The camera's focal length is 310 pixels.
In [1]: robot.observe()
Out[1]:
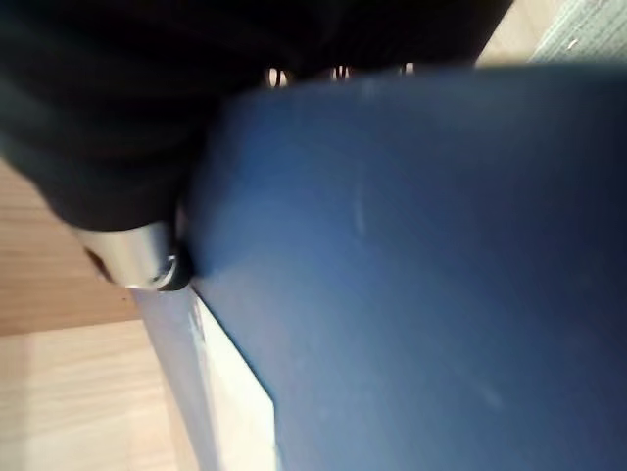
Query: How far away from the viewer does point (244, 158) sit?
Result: 6.6 cm
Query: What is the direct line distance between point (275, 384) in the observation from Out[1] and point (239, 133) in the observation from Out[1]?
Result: 6.3 cm
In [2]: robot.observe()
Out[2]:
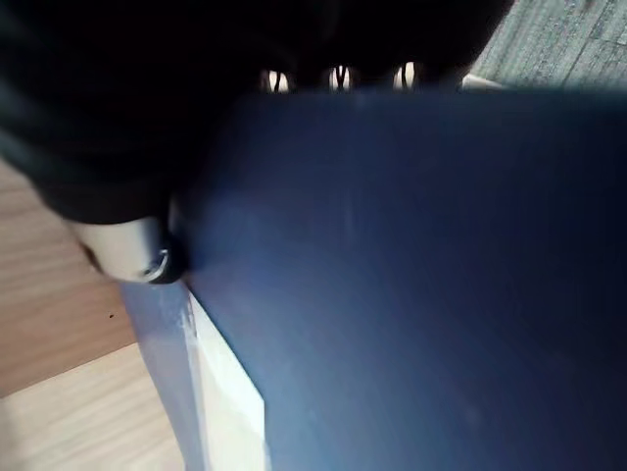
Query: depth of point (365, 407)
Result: 5.9 cm
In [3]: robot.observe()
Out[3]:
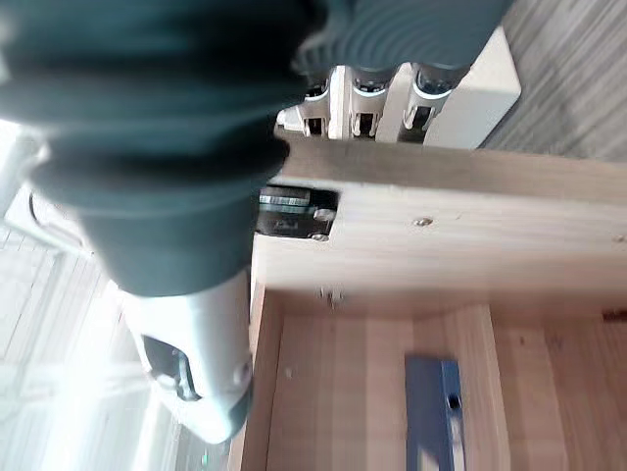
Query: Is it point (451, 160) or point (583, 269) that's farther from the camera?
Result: point (583, 269)
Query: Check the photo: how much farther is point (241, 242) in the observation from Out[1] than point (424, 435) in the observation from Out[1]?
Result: 2.7 cm
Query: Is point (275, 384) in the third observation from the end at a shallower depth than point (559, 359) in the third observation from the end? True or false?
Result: false
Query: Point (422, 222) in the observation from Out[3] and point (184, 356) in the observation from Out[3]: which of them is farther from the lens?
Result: point (422, 222) in the observation from Out[3]
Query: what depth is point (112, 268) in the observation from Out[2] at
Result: 8.4 cm
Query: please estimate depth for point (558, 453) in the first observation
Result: 3.6 cm
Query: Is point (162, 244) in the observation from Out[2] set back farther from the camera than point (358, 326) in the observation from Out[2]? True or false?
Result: true
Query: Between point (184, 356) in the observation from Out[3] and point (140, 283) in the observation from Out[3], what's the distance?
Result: 2.1 cm
